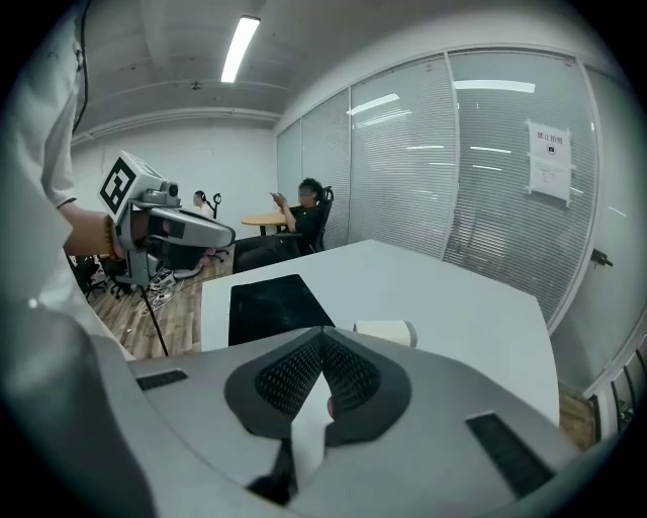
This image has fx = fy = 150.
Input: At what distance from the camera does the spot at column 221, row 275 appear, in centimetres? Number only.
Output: 192.1
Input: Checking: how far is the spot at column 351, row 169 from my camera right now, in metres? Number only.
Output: 1.572
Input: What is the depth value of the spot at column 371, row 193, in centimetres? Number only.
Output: 145.2
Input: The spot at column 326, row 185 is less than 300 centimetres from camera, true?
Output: Yes.
